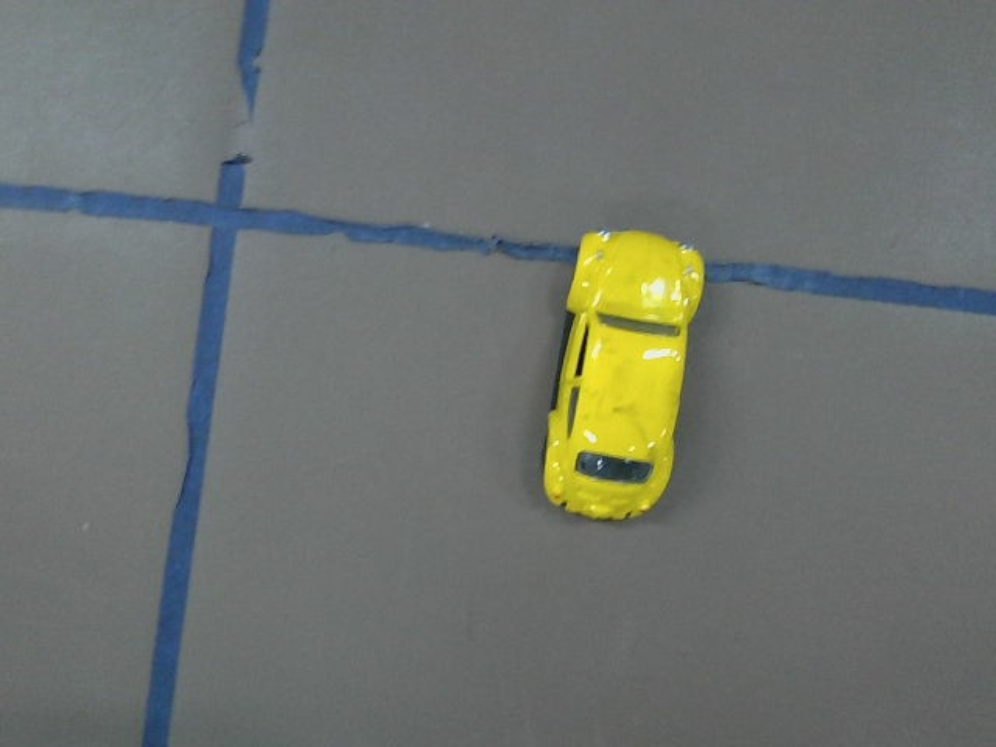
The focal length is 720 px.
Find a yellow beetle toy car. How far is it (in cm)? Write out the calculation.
Position in the image: (638, 280)
Edge pixels: (596, 516), (645, 233)
Apparent size = sqrt((645 - 596)**2 + (516 - 233)**2) = 287 px
Actual size ~ 10.6 cm
Distance from the camera = focal length * actual size / apparent size = 720 * 10.6 / 287 = 26.6 cm
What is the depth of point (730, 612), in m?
0.283
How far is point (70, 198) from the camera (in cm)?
28.8
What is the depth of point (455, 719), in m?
0.280
